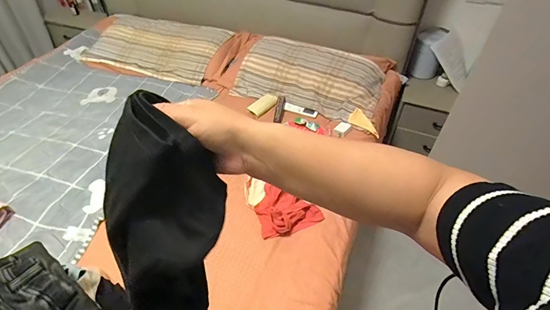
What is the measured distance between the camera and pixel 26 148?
1287 mm

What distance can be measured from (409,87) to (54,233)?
5.419 ft

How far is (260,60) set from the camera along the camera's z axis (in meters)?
1.67

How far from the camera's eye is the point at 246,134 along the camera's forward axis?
1.014 ft

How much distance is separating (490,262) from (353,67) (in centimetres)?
142.7

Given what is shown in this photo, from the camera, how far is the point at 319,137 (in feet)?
1.04

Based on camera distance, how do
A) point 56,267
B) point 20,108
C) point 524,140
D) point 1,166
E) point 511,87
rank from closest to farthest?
point 56,267
point 511,87
point 524,140
point 1,166
point 20,108

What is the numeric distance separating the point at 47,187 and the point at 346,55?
4.532ft

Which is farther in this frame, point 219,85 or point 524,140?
point 219,85

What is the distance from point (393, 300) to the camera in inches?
50.68

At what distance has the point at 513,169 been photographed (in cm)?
116.0

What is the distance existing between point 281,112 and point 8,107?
4.156 feet

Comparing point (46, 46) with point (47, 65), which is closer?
point (47, 65)

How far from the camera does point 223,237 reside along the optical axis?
100.2 cm

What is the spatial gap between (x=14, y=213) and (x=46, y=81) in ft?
3.00

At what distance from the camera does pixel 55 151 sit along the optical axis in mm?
1322

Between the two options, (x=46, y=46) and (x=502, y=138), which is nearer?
(x=502, y=138)

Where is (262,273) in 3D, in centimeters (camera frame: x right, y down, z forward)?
(-3.6, 33.9, 93.5)

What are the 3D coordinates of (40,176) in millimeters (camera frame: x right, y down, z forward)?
(-842, 78, 1176)

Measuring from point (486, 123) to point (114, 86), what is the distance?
1614 mm

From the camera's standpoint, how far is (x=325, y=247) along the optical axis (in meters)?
0.97

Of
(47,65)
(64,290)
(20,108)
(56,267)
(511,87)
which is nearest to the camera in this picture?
(64,290)

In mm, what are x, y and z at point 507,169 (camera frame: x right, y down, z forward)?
(840, 51, 1182)
